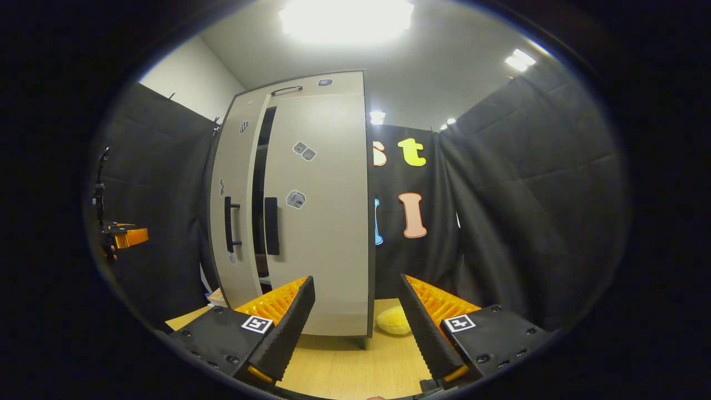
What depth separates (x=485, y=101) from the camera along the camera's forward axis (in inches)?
25.47

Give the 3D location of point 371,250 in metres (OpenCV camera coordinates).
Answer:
(0.032, 0.115, 0.376)

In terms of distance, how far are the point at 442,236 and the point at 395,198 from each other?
0.404 meters

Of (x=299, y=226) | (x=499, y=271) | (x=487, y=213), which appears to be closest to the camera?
(x=299, y=226)

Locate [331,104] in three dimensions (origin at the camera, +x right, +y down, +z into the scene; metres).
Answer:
(-0.067, -0.303, 0.401)

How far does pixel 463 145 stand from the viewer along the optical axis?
0.903 meters

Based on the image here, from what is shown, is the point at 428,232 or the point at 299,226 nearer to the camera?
the point at 299,226

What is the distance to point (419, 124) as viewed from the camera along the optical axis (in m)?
1.280

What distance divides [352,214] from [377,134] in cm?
102.3

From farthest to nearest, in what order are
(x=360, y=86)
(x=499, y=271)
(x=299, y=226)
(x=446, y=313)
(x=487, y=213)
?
1. (x=487, y=213)
2. (x=499, y=271)
3. (x=360, y=86)
4. (x=299, y=226)
5. (x=446, y=313)

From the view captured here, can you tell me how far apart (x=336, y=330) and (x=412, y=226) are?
0.772 meters

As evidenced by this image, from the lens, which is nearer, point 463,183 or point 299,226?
point 299,226

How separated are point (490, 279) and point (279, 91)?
4.210ft

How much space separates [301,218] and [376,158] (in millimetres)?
862

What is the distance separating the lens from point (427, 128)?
127.7cm

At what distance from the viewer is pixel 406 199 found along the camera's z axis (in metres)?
1.029

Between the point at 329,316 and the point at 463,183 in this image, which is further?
the point at 463,183

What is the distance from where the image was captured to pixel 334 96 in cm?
40.5

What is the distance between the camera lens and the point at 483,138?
28.71 inches

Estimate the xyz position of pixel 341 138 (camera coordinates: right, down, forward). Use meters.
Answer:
(-0.036, -0.175, 0.390)

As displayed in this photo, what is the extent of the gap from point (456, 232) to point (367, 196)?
2.758 ft

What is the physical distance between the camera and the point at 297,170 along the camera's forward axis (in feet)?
1.241

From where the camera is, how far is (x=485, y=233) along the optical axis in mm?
721
